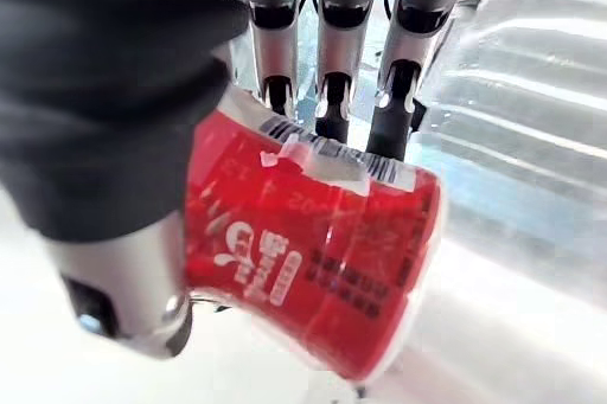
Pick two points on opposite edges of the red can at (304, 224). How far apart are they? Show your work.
True size ≈ 5.3 cm
Opposite edges: (265, 317), (340, 144)
Size in the image = √((340 - 265)² + (317 - 144)²) = 189 px
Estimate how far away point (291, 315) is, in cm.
8.8
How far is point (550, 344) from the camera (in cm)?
27.5
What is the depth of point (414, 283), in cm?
8.6
